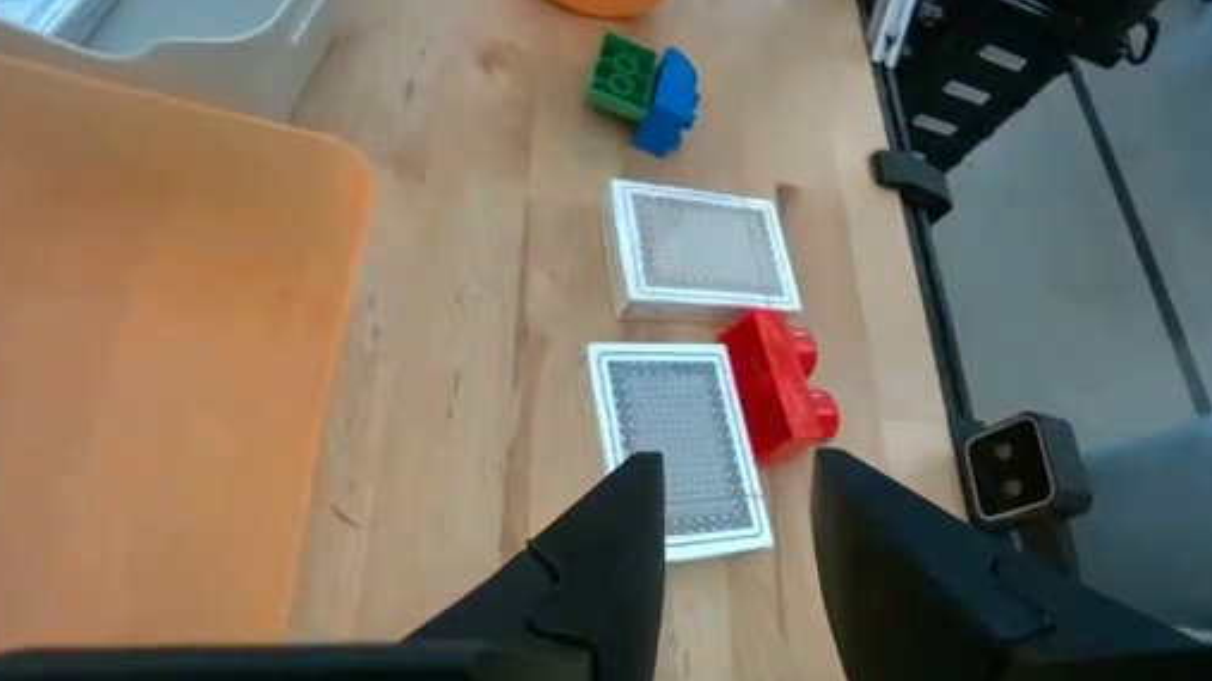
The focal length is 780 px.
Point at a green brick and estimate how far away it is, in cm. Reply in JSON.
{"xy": [620, 89], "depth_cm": 39.6}
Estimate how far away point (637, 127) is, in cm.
39.9
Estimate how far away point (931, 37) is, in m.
0.650
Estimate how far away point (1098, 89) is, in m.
2.542
